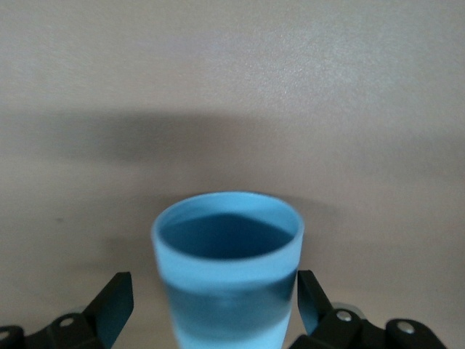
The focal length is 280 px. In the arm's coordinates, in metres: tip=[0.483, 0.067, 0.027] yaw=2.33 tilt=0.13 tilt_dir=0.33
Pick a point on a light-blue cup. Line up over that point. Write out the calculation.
Light-blue cup: at (228, 246)
Spot straight below the gripper: (215, 278)
Offset right in the image ≈ 0.006 m
Offset up in the image ≈ 0.007 m
Image right, in the arm's axes = (cos(yaw), sin(yaw)) = (cos(2.33), sin(2.33)) = (-0.688, 0.725)
Image up, in the arm's axes = (-sin(yaw), cos(yaw)) = (-0.725, -0.688)
Move = offset right × image right + offset up × image up = 0.006 × (-0.688, 0.725) + 0.007 × (-0.725, -0.688) = (-0.009, 0.000) m
Target = tip + move = (0.483, 0.067) + (-0.009, 0.000) = (0.474, 0.067) m
Distance to move = √((-0.009)² + 0.000²) = 0.009 m
Already lined up (within 0.02 m)? 0.009 < 0.02, so yes
